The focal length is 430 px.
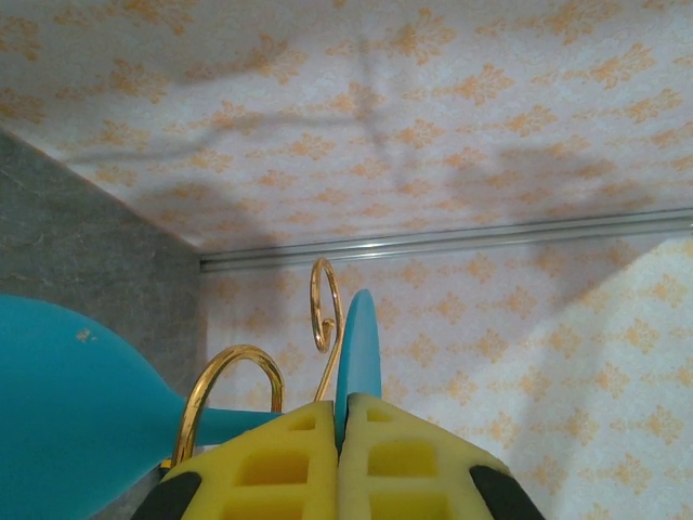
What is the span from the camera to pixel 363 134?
1.555 ft

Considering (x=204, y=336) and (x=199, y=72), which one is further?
(x=204, y=336)

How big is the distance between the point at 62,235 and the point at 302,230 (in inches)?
14.64

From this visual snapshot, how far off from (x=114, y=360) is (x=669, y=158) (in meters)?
0.691

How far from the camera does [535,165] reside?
56.5 cm

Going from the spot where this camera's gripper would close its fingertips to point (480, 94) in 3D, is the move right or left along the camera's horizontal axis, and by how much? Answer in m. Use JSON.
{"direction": "right", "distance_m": 0.135}

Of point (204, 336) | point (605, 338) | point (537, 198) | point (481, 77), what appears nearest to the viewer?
point (481, 77)

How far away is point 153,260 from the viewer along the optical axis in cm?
65.6

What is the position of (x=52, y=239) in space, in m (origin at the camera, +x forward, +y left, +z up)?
(0.463, 0.317, 0.023)

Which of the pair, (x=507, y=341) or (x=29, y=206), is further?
(x=507, y=341)

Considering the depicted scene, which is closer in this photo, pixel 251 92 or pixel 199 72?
pixel 199 72

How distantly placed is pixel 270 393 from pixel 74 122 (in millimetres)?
554

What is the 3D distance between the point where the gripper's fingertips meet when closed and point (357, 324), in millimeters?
27

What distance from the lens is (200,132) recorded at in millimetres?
451

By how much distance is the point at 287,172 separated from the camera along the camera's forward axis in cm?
54.9

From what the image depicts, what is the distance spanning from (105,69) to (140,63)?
3.2cm

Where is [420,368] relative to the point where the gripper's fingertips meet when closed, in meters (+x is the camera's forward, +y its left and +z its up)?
(0.673, -0.142, -0.159)

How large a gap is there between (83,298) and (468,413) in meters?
0.617

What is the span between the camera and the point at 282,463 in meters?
0.072

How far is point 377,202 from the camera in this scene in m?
0.654

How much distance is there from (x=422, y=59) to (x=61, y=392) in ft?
1.177

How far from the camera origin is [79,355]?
0.385 feet

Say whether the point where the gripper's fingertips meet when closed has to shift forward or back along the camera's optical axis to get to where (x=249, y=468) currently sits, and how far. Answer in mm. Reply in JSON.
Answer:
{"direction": "back", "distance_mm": 25}

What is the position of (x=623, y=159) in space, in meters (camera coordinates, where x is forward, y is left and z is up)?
(0.560, -0.375, 0.134)

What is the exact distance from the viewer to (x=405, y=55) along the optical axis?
36.0cm

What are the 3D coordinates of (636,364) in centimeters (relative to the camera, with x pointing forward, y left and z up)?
(71.3, -49.8, -17.5)

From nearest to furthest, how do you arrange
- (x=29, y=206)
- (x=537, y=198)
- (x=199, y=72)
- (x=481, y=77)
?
(x=199, y=72) → (x=481, y=77) → (x=29, y=206) → (x=537, y=198)
